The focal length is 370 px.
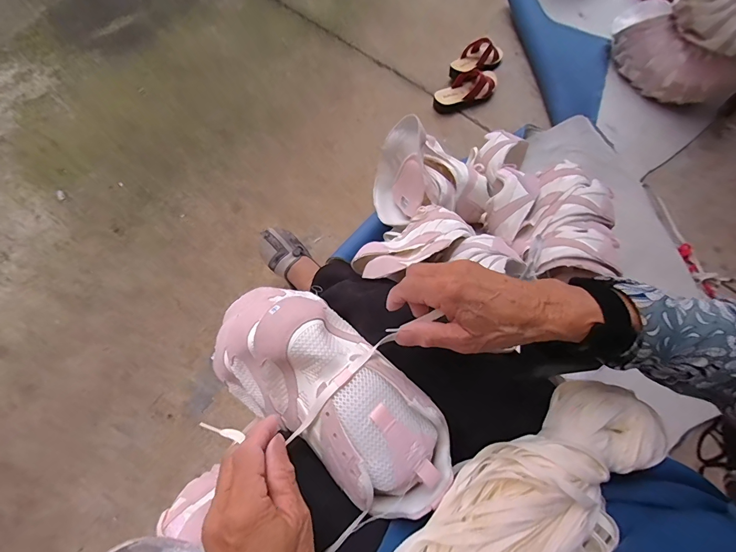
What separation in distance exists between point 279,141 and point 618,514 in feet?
3.453

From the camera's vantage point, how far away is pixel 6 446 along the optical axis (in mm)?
699

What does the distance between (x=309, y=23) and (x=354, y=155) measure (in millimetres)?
657

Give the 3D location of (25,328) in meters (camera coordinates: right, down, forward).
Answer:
(-0.734, 0.112, 0.793)

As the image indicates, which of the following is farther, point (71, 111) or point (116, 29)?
point (116, 29)

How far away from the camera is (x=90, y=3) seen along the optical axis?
1354 mm

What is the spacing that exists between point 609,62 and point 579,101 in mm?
242

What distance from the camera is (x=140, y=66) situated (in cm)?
118.6

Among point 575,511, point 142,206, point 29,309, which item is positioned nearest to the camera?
point 575,511

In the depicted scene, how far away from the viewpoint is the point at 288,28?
4.330ft

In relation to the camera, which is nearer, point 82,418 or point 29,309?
point 82,418

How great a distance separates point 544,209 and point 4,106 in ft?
4.912

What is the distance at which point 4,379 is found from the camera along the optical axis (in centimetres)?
75.2

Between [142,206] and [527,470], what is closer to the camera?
[527,470]

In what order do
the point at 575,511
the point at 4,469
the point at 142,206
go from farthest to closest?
the point at 142,206 → the point at 4,469 → the point at 575,511

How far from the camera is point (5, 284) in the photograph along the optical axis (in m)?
0.836

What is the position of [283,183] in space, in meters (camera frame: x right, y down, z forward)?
(-0.227, -0.248, 0.989)

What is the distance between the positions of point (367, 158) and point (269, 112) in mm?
337

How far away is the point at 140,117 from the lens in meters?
1.085

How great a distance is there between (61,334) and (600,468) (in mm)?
977

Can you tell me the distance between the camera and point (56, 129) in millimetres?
1051

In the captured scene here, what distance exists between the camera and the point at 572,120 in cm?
111.0

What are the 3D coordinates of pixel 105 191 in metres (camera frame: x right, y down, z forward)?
(-0.680, -0.219, 0.957)
